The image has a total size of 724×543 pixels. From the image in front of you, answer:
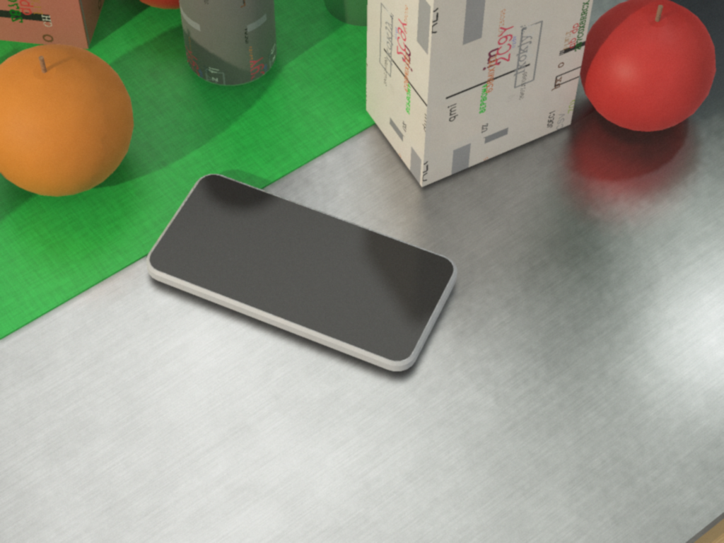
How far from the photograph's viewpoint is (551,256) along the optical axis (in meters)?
0.79

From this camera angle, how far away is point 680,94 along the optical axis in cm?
79.9

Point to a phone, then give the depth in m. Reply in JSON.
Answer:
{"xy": [304, 271], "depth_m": 0.774}

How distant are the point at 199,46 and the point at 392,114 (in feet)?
0.39

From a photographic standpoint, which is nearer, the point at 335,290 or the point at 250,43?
the point at 335,290

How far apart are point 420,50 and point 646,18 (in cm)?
14.0

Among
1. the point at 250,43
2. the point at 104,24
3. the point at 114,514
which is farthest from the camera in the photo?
the point at 104,24

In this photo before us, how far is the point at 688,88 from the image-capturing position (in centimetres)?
79.9

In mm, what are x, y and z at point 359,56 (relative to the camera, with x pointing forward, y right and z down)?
(876, -1, -127)

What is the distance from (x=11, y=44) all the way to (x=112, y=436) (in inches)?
10.93

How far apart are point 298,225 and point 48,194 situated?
134mm

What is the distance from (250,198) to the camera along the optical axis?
31.59 inches

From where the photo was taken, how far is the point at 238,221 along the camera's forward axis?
793mm

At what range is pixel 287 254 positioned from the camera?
0.78m

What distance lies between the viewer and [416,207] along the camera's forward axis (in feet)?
2.66

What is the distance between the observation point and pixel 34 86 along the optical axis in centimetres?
75.9

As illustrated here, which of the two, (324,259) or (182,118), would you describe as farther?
(182,118)

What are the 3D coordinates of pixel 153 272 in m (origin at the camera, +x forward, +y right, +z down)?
(0.775, -0.109, 0.001)
